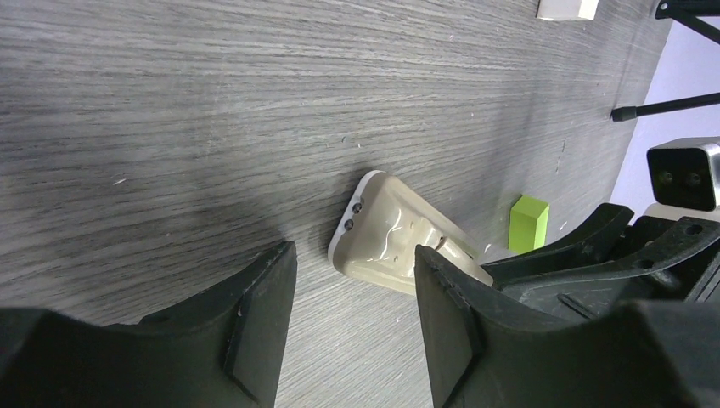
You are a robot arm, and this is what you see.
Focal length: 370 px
### What depth does the camera see the point at x=276, y=234 at, in inches? Leave out the unit.
5.7

### Give me the depth of the point at x=435, y=236. Report lengths in inches. Leave out the unit.
7.5

### Depth-wise, which is further back, the point at x=452, y=331 or the point at x=560, y=358?
point at x=452, y=331

### From the viewpoint of this shot, is the point at x=711, y=226 under 3 inches away? Return a boolean.
false

